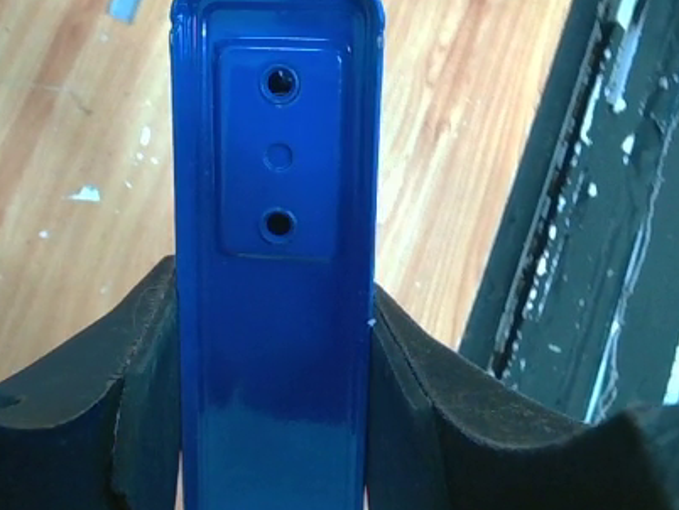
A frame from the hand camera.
1. Which is nearest the camera out of pixel [607, 338] and pixel [135, 338]? Reply in plain English.
Between pixel [607, 338] and pixel [135, 338], the one that comes first in depth is pixel [135, 338].
2. How far does pixel [135, 338] sit from pixel [657, 296]? Reply in plain English.
Going straight from pixel [657, 296] to pixel [135, 338] covers 42.8 centimetres.
3. Looking at this photo, what's the depth of pixel [517, 321]? Reply in plain English.
In camera coordinates, pixel [517, 321] has a depth of 41.6 centimetres.
4. Next: pixel [299, 80] or pixel [657, 296], which is closer to the camera? Reply in plain English.
Depth-wise, of pixel [299, 80] and pixel [657, 296], the nearer is pixel [299, 80].
5. Report the point-to-point distance between pixel [299, 80] and pixel [607, 338]. Reply in plain English.
Taking depth into account, pixel [299, 80] and pixel [607, 338] are 38.3 centimetres apart.
